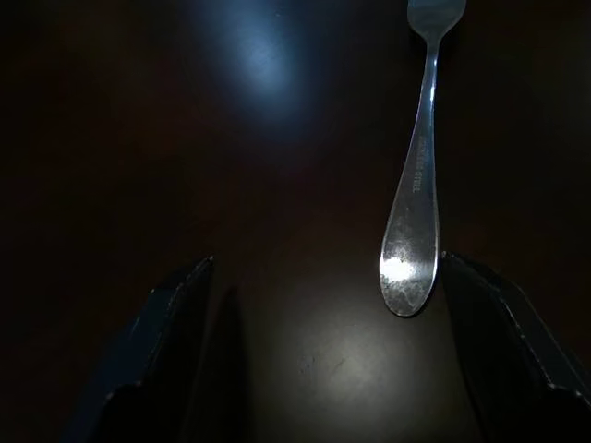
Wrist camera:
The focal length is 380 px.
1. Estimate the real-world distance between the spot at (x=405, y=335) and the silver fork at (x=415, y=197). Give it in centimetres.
4.3
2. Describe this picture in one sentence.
A shiny metal utensil, with its far end cut off by the top of the photo, lies on a dark, glossy surface, with two dark gripper fingers at the lower edges.
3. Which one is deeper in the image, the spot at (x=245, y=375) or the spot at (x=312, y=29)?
spot at (x=312, y=29)
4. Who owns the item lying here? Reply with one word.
Unknown
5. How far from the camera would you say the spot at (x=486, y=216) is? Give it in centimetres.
11.5
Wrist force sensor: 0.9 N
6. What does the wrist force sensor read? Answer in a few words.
0.9 N
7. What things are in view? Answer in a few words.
Metal utensil, dark surface, gripper fingers
